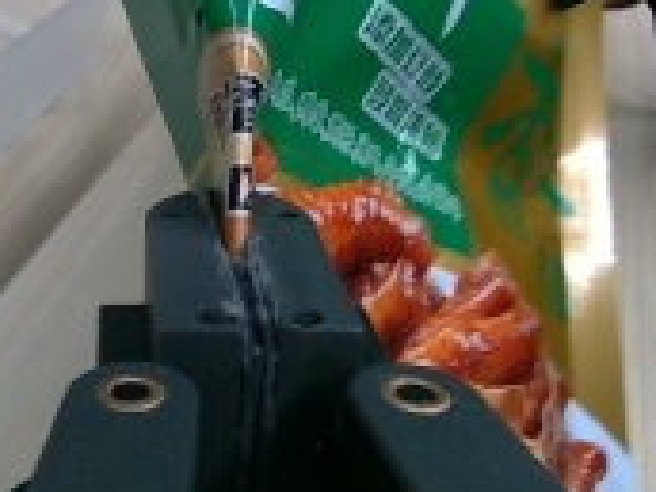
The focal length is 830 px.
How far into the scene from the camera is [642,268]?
32.3 centimetres

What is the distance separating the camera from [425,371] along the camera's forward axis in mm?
79

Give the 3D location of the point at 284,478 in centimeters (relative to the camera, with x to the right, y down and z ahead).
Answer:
(-0.5, 2.3, 8.3)

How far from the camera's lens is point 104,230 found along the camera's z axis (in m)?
0.241

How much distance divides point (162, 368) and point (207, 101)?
50 mm

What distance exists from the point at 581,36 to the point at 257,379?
0.138m

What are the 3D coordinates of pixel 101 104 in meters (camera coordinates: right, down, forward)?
(-0.080, -0.050, 0.281)

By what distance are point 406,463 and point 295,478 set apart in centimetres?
2.0

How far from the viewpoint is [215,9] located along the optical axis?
109mm

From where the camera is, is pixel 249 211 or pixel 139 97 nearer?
pixel 249 211

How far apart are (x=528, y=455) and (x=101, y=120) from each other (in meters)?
0.234

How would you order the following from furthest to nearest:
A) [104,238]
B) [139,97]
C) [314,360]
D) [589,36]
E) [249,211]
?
[139,97]
[104,238]
[589,36]
[249,211]
[314,360]

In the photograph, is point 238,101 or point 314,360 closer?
point 314,360

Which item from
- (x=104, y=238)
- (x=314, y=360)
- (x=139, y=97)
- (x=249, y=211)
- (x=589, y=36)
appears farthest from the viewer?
(x=139, y=97)

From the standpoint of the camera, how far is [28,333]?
206 mm

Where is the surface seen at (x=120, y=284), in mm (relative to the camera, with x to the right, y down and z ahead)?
(-59, 11, 228)

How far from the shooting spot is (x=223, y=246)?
9.7 centimetres

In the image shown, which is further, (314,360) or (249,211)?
(249,211)

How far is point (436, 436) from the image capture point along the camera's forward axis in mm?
70

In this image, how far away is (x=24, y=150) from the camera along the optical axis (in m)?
0.251

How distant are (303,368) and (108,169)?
19.5 cm

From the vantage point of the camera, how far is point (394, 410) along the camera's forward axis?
2.87 inches
